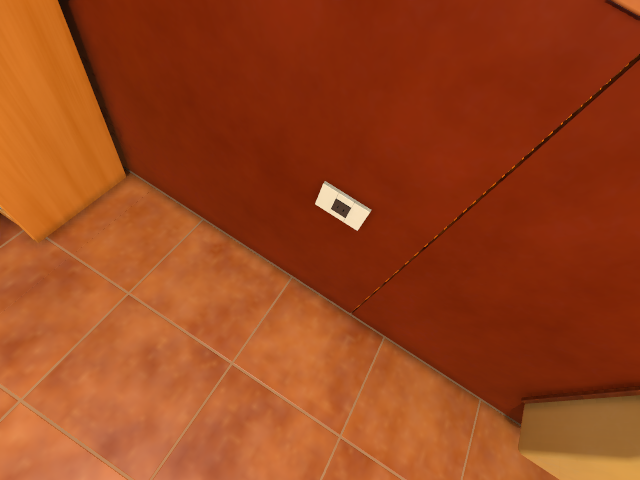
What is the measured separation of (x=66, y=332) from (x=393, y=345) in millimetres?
983

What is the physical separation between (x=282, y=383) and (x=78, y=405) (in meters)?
0.53

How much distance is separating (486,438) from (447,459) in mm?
161

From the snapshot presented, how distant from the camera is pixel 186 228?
115.3cm

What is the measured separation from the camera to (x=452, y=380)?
1.13 metres

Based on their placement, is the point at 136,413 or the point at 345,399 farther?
the point at 345,399

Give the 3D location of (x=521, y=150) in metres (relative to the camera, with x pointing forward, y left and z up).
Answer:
(0.477, -0.290, 0.129)

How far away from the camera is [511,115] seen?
451 millimetres

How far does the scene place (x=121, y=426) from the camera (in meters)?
0.85

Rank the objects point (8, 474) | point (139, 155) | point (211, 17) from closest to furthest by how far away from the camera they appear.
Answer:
point (211, 17) < point (8, 474) < point (139, 155)

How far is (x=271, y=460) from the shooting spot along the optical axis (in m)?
0.89

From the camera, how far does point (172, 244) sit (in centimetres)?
111.3

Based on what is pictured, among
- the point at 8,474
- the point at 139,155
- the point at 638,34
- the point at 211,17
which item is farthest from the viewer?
the point at 139,155

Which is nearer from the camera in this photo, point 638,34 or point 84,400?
point 638,34

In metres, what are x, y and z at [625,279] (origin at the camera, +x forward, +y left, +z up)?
(0.541, -0.499, -0.064)

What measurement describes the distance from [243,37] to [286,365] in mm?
860

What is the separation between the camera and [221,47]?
60.9cm

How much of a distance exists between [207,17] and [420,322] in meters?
0.88

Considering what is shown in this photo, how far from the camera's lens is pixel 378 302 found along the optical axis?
39.18 inches

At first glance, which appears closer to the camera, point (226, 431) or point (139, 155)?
point (226, 431)

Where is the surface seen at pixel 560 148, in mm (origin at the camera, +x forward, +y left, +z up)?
(450, -327, 124)

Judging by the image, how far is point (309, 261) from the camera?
1.02 m

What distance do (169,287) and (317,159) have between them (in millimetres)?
665
